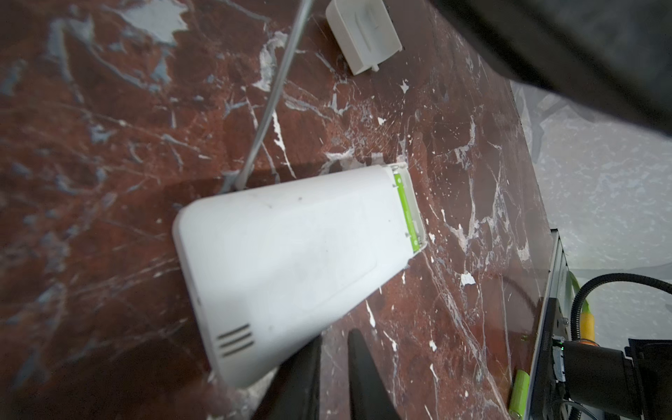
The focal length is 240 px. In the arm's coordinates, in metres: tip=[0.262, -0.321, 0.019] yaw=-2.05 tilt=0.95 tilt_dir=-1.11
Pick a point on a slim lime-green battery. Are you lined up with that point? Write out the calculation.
Slim lime-green battery: pixel (521, 384)
Spot straight below the gripper: (318, 340)
Offset right in the image ≈ 0.236 m
Offset up in the image ≈ -0.071 m
Image right, in the arm's axes = (cos(yaw), sin(yaw)) = (cos(-2.05), sin(-2.05)) = (-0.461, -0.887)
Image up, in the arm's axes = (-sin(yaw), cos(yaw)) = (0.887, -0.461)
Move = offset right × image right + offset up × image up = 0.236 × (-0.461, -0.887) + (-0.071) × (0.887, -0.461) = (-0.172, -0.177) m
New position = tip + move = (0.262, -0.321) + (-0.172, -0.177) = (0.090, -0.498) m
Length of the move = √((-0.172)² + (-0.177)²) = 0.247 m
Lined up (within 0.02 m)? 0.247 ≥ 0.02, so no
